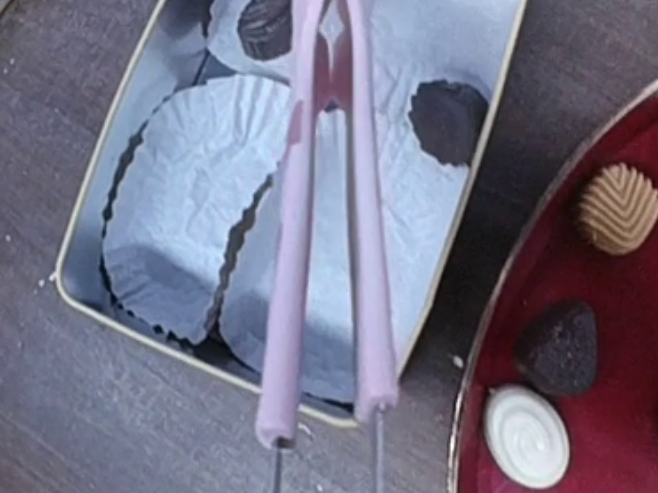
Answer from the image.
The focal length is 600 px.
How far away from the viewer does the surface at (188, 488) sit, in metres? About 0.220 metres from the camera.
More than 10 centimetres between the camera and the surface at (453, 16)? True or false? True.
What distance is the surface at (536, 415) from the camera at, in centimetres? It's 18.5 centimetres away.
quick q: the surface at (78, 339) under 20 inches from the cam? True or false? True.
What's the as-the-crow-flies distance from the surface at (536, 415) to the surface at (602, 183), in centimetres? It comes to 7.9 centimetres.
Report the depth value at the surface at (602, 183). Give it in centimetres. Maybe 18.5 centimetres.
